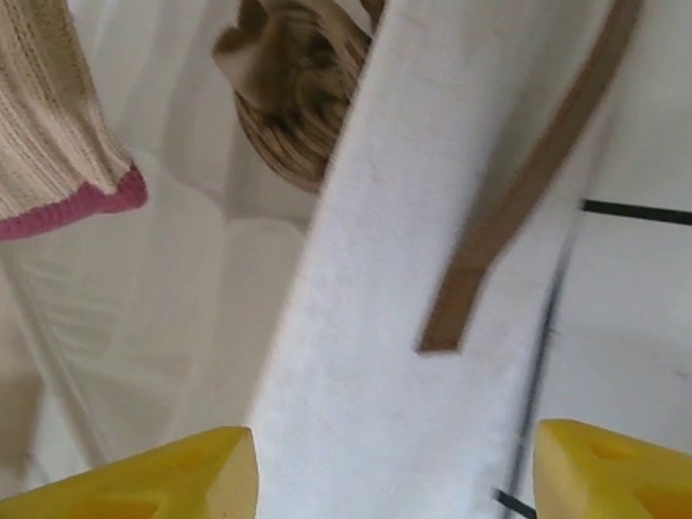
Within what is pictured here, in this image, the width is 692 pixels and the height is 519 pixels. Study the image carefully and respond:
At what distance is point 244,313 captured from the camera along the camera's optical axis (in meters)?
0.26

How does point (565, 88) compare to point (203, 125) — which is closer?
point (565, 88)

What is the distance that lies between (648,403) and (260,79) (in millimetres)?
142

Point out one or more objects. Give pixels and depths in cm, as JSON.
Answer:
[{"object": "argyle sock", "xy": [291, 82], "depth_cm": 17.3}]

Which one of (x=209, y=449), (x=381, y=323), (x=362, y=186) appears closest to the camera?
(x=209, y=449)

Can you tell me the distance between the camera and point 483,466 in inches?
7.90

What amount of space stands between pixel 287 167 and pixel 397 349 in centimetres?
5.6

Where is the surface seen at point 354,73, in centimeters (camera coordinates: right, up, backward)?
(0.2, 4.8, -15.8)

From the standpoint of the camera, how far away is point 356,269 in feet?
0.43

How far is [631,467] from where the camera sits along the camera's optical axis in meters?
0.07

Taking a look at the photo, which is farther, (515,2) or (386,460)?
(386,460)

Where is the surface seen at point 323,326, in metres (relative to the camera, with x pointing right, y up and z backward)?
(-0.005, -0.014, -0.130)

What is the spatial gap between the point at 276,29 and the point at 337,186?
7.0 centimetres

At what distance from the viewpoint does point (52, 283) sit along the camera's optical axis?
1.045ft

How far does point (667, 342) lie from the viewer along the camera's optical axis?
0.563 ft

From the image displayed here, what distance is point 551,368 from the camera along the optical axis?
0.20 meters

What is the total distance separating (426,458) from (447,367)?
2.8cm

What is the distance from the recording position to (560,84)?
15.9 cm
